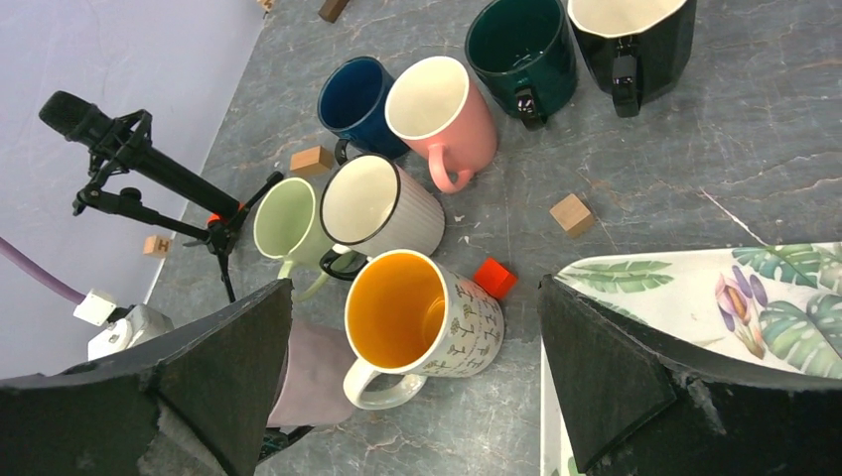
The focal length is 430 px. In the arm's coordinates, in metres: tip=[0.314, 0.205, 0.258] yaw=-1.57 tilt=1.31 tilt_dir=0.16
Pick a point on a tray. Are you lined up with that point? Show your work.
Tray: pixel (747, 301)
Where the gripper would land, going straight down: (564, 357)
Offset right in the picture ~ 0.129 m
Offset up in the picture ~ 0.030 m
Picture right, in the arm's axes = (cos(yaw), sin(yaw)) = (cos(-1.57), sin(-1.57)) = (0.001, -1.000)
Picture up, in the arm's axes = (-sin(yaw), cos(yaw)) = (1.000, 0.001)
Move = offset right * picture right + offset up * picture up = 0.129 * (0.001, -1.000) + 0.030 * (1.000, 0.001) = (0.030, -0.129) m
New position = tip + move = (0.314, 0.205) + (0.030, -0.129) = (0.344, 0.076) m
Distance to move = sqrt(0.030**2 + (-0.129)**2) = 0.132 m
Lined up (within 0.02 m)? 0.132 >= 0.02, so no
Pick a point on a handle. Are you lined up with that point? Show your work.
Handle: pixel (384, 399)
Where the gripper would land, going straight down: (564, 357)
Offset right in the picture ~ -0.139 m
Offset up in the picture ~ -0.032 m
Picture right, in the arm's axes = (cos(yaw), sin(yaw)) = (cos(-1.57), sin(-1.57)) = (0.001, -1.000)
Picture up, in the arm's axes = (-sin(yaw), cos(yaw)) = (1.000, 0.001)
Move = offset right * picture right + offset up * picture up = -0.139 * (0.001, -1.000) + (-0.032) * (1.000, 0.001) = (-0.032, 0.139) m
New position = tip + move = (0.314, 0.205) + (-0.032, 0.139) = (0.282, 0.344) m
Distance to move = sqrt((-0.032)**2 + 0.139**2) = 0.143 m
Lined up (within 0.02 m)? 0.143 >= 0.02, so no
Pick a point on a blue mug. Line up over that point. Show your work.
Blue mug: pixel (357, 84)
Where the gripper would land, going straight down: (564, 357)
Offset right in the picture ~ -0.178 m
Offset up in the picture ~ 0.301 m
Picture right, in the arm's axes = (cos(yaw), sin(yaw)) = (cos(-1.57), sin(-1.57)) = (0.001, -1.000)
Picture up, in the arm's axes = (-sin(yaw), cos(yaw)) = (1.000, 0.001)
Move = offset right * picture right + offset up * picture up = -0.178 * (0.001, -1.000) + 0.301 * (1.000, 0.001) = (0.301, 0.178) m
New position = tip + move = (0.314, 0.205) + (0.301, 0.178) = (0.615, 0.383) m
Distance to move = sqrt(0.301**2 + 0.178**2) = 0.350 m
Lined up before the move (within 0.02 m)? 0.350 >= 0.02, so no
